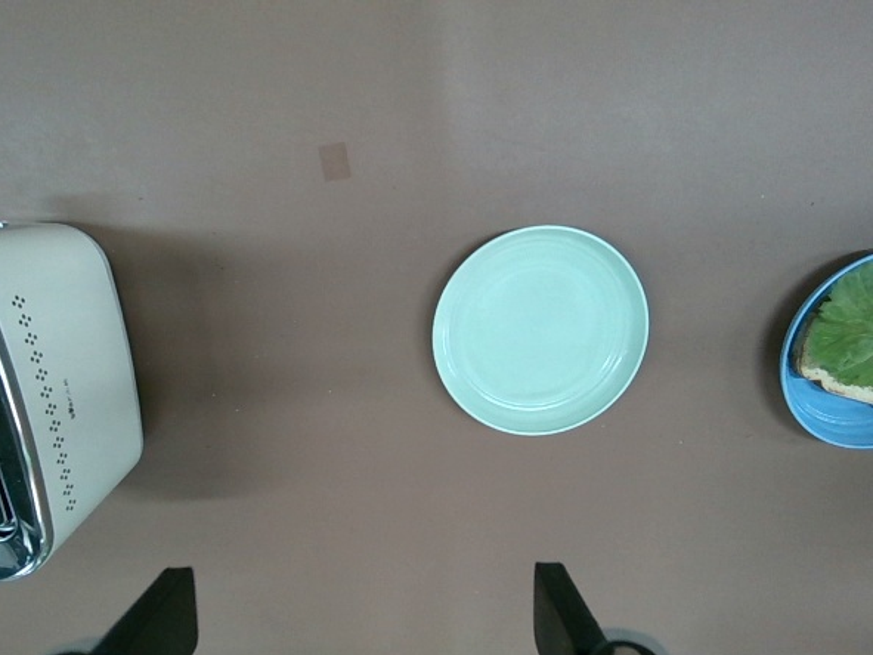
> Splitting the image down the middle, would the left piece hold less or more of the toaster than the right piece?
more
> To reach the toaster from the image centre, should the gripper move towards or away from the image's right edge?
away from
